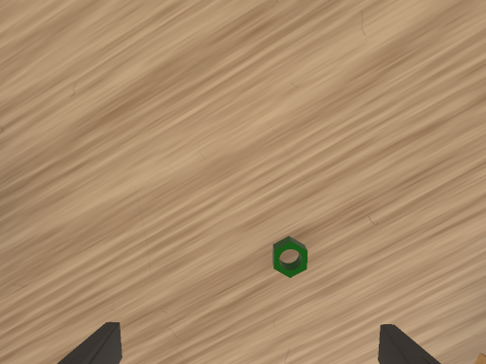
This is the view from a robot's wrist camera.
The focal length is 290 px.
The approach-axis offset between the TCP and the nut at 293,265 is 41 millimeters.
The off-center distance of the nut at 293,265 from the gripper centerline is 22 millimeters to the right.
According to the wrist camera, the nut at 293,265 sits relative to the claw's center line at 11 millimeters up.
